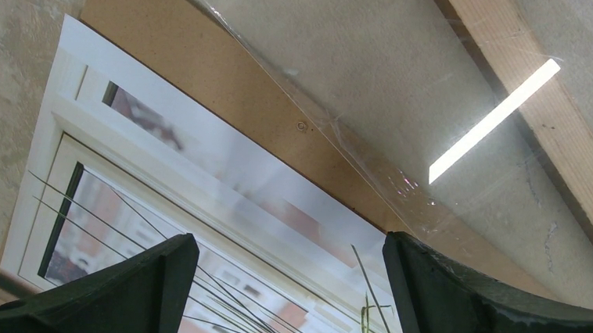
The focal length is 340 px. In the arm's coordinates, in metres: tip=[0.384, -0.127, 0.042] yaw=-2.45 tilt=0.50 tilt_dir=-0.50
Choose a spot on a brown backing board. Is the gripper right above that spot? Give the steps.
Brown backing board: pixel (149, 21)
Spot straight below the gripper: (302, 216)
Error right in the image ~ -0.066 m
Error up in the image ~ 0.090 m
Image right, in the arm's axes = (cos(yaw), sin(yaw)) = (cos(-2.45), sin(-2.45)) = (-0.770, -0.638)
Image up, in the arm's axes = (-sin(yaw), cos(yaw)) = (0.638, -0.770)
Move = error right * image right + error up * image up = -0.066 * (-0.770, -0.638) + 0.090 * (0.638, -0.770) = (0.108, -0.027) m
Goal = tip + move = (0.384, -0.127) + (0.108, -0.027) = (0.492, -0.154) m
Distance to move = sqrt(0.108**2 + (-0.027)**2) = 0.111 m
Lined up (within 0.02 m)? 0.111 >= 0.02, so no
